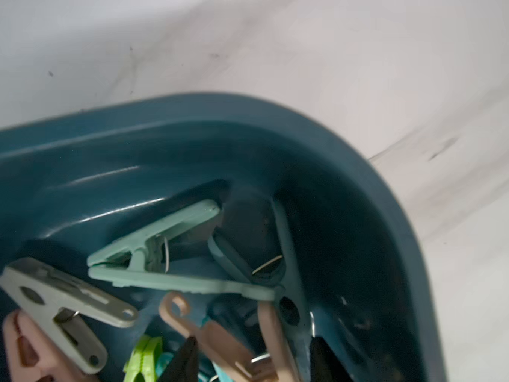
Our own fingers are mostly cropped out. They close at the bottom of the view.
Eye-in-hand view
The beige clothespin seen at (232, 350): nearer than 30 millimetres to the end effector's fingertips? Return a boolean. True
